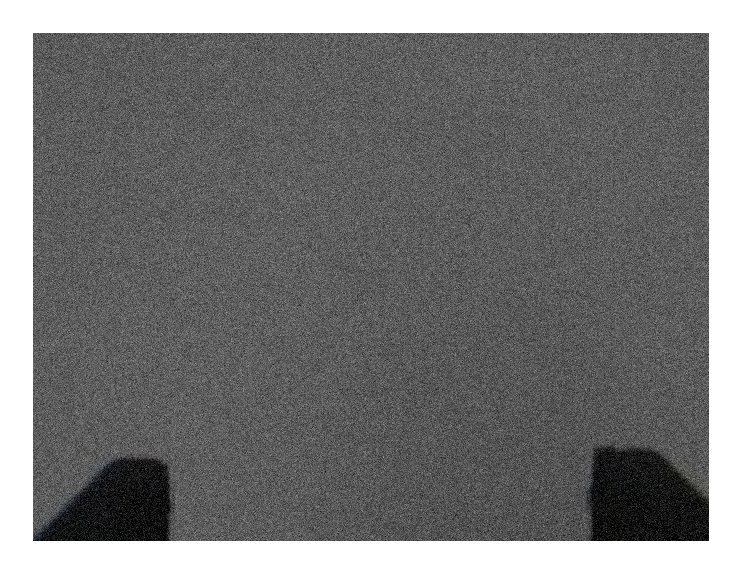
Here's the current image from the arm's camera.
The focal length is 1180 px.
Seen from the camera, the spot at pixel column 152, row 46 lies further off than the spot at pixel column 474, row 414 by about 9.2 centimeters.
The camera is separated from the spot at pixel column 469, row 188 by 43.9 centimeters.
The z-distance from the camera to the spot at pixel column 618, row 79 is 47.6 centimeters.
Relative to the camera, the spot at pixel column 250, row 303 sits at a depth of 40.5 centimeters.
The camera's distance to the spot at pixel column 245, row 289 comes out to 40.9 centimeters.
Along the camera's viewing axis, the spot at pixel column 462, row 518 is 36.2 centimeters out.
